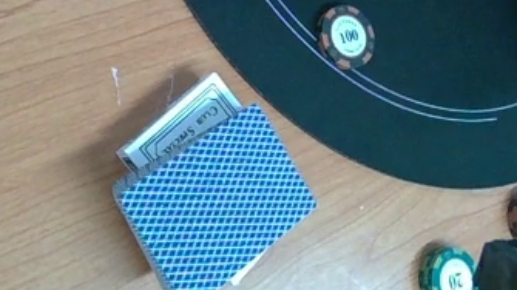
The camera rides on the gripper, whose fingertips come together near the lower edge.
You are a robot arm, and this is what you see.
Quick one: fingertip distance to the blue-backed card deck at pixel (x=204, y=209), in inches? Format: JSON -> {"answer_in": 7.5}
